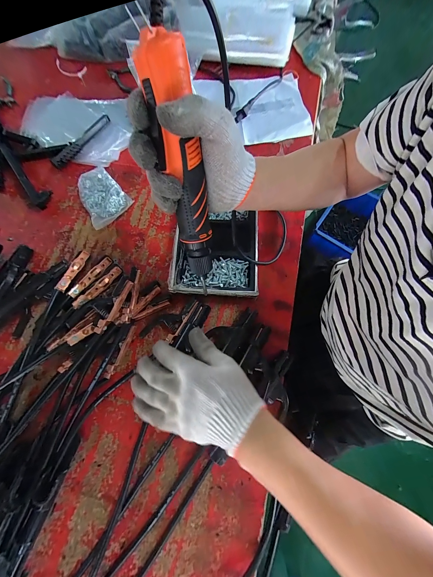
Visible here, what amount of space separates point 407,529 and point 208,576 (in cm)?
27.9

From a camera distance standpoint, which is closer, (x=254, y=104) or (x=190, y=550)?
(x=190, y=550)

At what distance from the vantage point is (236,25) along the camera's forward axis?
531mm

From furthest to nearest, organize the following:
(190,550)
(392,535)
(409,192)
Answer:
(190,550) > (409,192) > (392,535)

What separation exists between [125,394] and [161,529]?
0.637ft

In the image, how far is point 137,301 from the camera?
405 millimetres

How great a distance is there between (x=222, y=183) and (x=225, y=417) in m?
0.26

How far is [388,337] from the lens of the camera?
0.28 metres

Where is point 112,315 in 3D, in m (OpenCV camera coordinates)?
(-0.168, 0.043, 0.377)

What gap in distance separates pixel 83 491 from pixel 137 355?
20.9 centimetres

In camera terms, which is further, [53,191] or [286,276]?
[53,191]

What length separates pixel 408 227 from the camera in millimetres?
250

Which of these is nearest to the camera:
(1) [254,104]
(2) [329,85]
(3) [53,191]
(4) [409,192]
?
(4) [409,192]

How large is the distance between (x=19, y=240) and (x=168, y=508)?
55.5 centimetres

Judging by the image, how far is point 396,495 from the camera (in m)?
0.97

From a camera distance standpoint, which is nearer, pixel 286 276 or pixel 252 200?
pixel 252 200

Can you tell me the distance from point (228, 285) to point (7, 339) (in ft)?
1.35

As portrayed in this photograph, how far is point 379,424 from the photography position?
1.330ft

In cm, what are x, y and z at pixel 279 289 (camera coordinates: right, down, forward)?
(12.0, 0.2, 44.4)

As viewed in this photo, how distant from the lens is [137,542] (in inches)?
13.23

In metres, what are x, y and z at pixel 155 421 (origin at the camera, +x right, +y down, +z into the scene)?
(-0.077, 0.168, 0.295)

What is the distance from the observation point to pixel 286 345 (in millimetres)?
403

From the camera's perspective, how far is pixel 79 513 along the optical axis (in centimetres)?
34.8
